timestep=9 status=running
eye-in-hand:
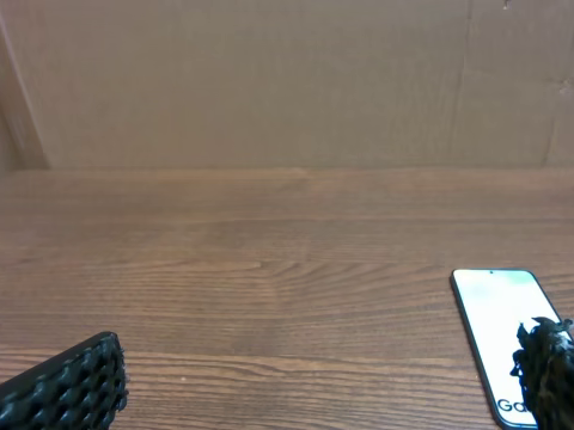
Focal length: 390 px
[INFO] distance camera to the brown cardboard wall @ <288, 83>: 0.569 m
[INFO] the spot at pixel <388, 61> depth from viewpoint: 0.536 m
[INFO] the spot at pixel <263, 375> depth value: 0.290 m
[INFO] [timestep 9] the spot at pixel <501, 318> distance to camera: 0.306 m
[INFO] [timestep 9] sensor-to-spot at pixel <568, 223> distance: 0.428 m
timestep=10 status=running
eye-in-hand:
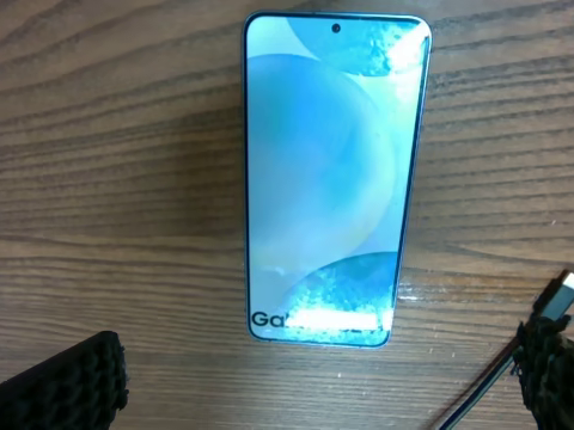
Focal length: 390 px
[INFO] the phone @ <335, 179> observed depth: 0.173 m
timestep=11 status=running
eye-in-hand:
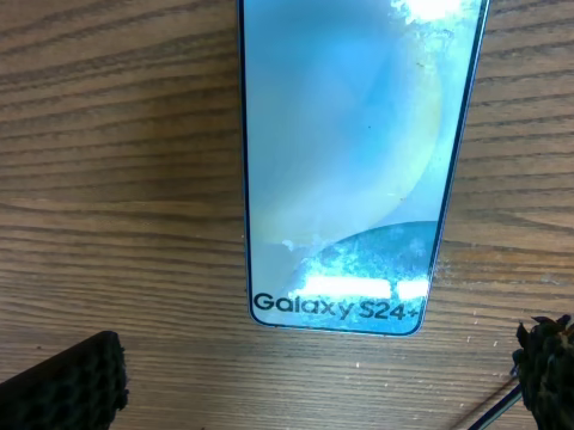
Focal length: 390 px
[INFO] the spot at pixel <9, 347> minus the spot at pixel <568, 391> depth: 0.134 m
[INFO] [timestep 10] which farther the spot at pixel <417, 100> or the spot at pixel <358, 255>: the spot at pixel <358, 255>
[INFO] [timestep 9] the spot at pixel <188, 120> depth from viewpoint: 0.616 m
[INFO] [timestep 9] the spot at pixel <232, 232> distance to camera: 0.468 m
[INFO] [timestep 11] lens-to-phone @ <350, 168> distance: 0.138 m
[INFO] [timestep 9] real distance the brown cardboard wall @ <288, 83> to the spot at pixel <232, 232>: 0.244 m
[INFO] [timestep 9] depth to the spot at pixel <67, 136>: 0.657 m
